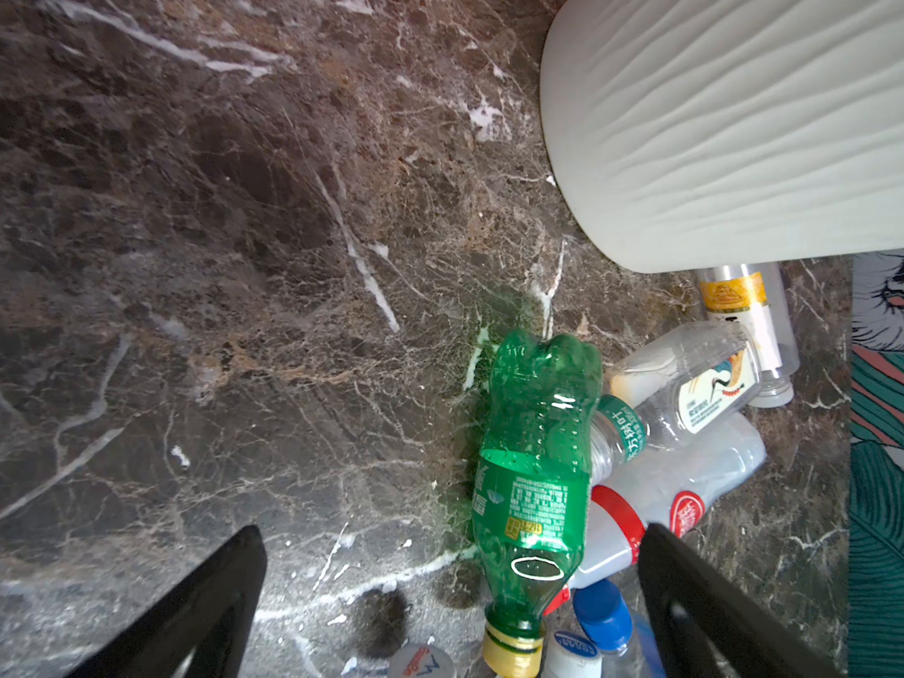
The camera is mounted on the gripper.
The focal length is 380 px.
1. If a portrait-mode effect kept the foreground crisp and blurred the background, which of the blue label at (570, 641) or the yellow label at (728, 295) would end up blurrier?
the yellow label
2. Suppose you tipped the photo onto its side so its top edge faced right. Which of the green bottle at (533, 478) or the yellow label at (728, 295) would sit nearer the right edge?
the yellow label
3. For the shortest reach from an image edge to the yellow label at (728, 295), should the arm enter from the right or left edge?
right
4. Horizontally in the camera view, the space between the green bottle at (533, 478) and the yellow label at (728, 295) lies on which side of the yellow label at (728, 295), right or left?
left
